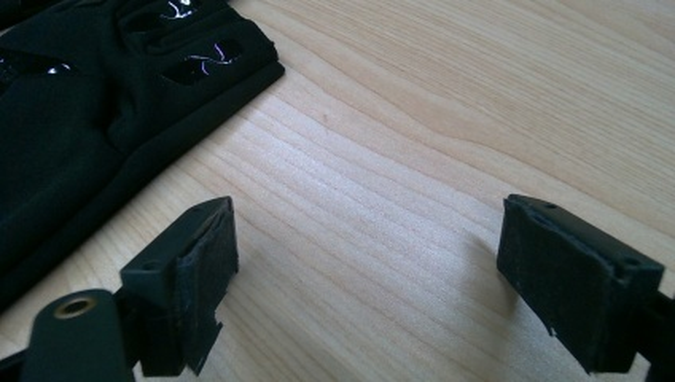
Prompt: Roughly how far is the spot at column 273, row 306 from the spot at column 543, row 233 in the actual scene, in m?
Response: 0.071

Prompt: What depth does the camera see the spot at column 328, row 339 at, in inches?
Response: 3.7

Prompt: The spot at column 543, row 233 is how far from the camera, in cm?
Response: 7.2

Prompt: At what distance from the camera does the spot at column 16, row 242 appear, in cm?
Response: 9.9

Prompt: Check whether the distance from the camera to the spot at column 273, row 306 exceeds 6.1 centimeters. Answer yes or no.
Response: yes

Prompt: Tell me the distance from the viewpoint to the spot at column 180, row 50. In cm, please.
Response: 13.2

